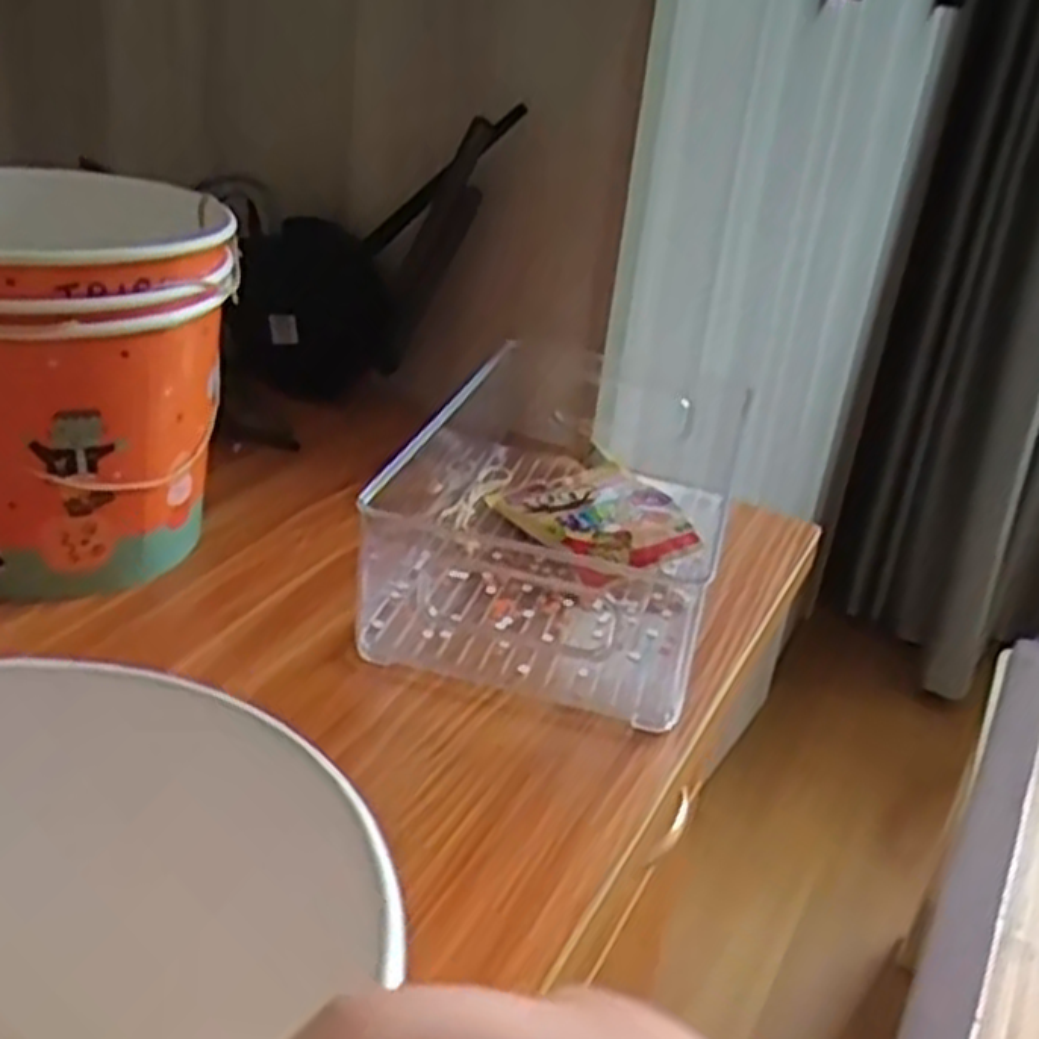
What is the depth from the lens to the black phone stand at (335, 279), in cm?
71.2
